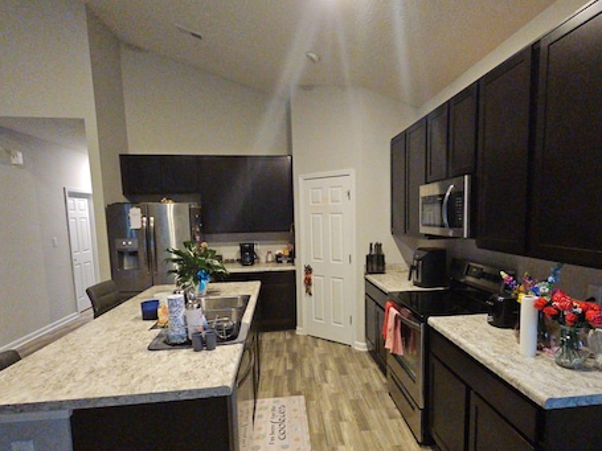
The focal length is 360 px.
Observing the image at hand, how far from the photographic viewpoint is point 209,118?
5.13 meters

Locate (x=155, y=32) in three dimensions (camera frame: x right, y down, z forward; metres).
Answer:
(-1.61, -2.15, 4.33)

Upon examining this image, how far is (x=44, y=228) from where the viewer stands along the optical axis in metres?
5.13

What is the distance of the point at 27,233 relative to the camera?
4.77 meters

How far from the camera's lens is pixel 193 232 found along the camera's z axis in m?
4.40

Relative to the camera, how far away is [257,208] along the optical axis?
4.85 m

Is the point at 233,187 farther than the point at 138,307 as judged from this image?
Yes

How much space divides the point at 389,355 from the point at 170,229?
114 inches

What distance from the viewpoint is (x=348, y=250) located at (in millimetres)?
3975

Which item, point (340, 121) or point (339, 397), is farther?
point (340, 121)

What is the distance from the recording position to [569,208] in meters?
1.40

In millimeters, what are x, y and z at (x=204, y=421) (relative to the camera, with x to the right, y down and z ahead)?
(-368, 759, 1343)

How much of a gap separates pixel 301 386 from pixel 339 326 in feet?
3.73

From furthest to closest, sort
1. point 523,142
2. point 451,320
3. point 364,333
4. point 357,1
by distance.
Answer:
point 364,333 → point 357,1 → point 451,320 → point 523,142

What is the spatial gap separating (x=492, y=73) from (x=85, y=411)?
2503 mm

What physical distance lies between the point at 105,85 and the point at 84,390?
4123 mm

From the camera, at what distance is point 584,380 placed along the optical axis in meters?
1.23

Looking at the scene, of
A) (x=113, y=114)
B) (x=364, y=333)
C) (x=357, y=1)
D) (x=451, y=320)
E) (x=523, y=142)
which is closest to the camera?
(x=523, y=142)

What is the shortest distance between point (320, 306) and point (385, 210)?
1392mm

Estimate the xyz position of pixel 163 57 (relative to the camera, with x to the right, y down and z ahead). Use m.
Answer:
(-1.80, -2.20, 5.07)

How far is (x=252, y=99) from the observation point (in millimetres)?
5180

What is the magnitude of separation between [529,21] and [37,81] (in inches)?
180

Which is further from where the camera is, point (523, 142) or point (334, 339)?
point (334, 339)
